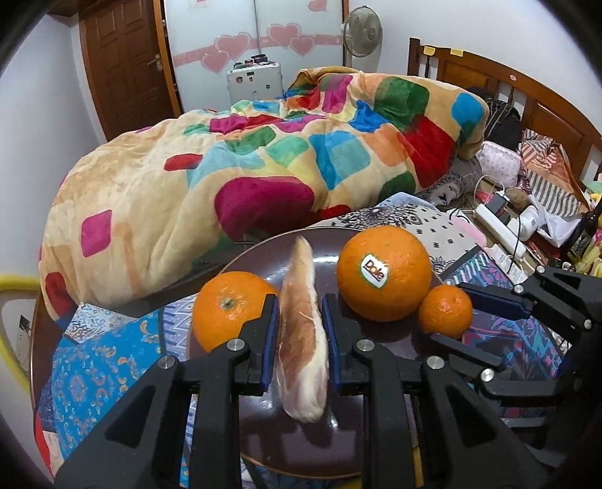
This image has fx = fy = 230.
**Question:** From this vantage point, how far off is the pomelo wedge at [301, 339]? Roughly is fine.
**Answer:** Around 8 cm

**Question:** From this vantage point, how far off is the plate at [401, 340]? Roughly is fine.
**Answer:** Around 14 cm

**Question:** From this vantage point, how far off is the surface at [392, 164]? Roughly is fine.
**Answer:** Around 41 cm

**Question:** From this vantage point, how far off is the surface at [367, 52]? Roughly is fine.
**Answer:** Around 118 cm

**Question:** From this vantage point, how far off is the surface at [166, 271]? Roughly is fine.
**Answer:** Around 30 cm

